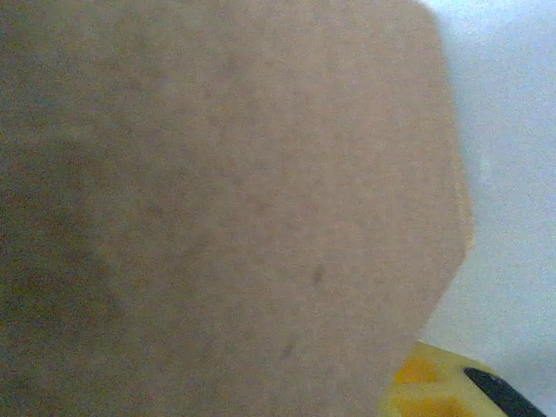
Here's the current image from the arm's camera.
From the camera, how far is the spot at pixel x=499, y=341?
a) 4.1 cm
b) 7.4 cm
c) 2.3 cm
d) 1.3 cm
b)

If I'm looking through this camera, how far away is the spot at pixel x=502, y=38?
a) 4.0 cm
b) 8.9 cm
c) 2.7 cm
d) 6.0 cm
d)

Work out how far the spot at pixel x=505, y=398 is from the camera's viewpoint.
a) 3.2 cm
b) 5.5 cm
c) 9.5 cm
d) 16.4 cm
b)

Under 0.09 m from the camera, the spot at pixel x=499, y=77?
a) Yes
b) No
a)

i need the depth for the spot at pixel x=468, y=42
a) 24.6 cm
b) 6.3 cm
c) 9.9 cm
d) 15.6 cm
b)

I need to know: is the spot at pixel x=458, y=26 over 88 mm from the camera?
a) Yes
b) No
b)

